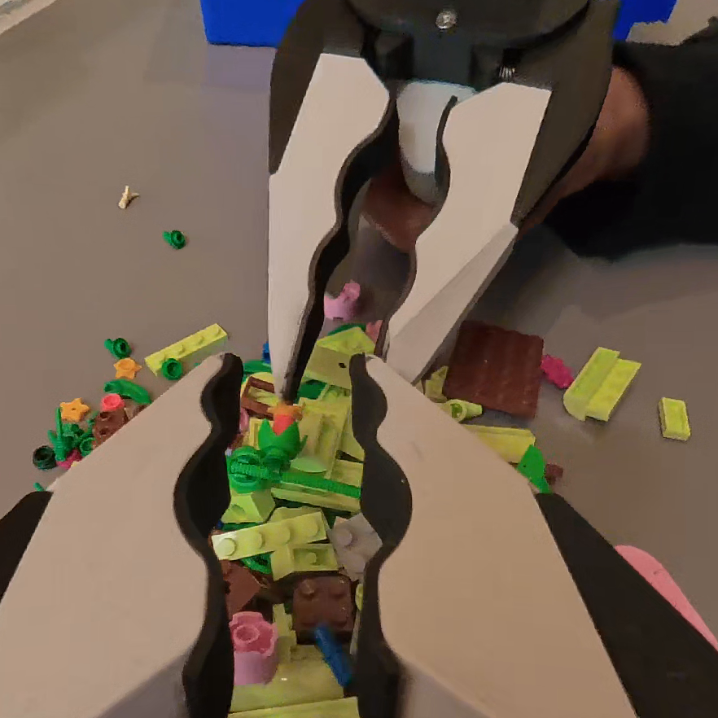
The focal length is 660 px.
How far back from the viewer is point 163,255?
287 mm

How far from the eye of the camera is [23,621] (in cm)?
6.9

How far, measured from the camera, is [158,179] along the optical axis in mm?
329

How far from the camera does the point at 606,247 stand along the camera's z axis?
12.32 inches

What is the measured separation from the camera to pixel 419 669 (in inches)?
2.65

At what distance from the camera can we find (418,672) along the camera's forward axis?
67mm

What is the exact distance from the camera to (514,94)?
19.3 centimetres
